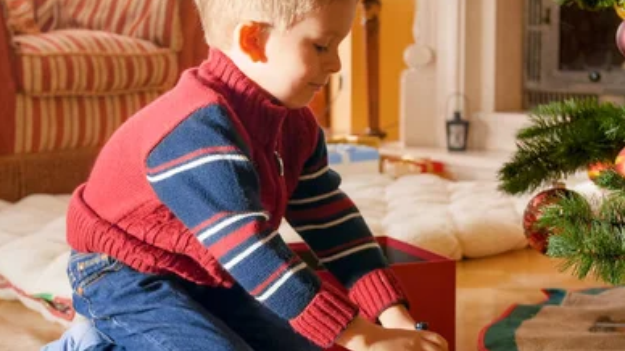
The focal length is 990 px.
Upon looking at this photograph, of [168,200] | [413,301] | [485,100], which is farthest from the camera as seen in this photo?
[485,100]

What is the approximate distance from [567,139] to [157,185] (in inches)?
26.1

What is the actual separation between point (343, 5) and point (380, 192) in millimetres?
1380

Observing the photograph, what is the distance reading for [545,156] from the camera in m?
1.53

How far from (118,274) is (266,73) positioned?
337 millimetres

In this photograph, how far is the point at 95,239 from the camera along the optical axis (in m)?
1.30

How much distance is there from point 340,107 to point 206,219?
2986 mm

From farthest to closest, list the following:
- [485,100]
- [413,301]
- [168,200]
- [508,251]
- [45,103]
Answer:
1. [485,100]
2. [45,103]
3. [508,251]
4. [413,301]
5. [168,200]

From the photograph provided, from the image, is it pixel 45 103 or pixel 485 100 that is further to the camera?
pixel 485 100

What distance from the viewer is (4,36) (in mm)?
2508

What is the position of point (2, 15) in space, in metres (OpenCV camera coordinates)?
(-0.78, -0.40, 2.50)

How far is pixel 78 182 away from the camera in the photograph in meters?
2.79

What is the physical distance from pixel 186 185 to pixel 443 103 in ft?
7.78

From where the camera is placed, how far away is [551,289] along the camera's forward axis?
178 centimetres

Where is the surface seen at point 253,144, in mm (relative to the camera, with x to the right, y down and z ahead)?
(-73, -39, 1232)

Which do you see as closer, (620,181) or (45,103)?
(620,181)

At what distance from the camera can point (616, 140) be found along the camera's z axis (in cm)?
152

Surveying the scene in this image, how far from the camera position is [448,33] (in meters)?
3.38

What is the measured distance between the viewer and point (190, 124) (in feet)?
3.82

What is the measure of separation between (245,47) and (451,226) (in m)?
0.99

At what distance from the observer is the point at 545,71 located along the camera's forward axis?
3.38m

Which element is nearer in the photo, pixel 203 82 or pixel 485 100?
pixel 203 82

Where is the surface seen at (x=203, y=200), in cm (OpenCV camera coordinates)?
(-12, 3, 114)
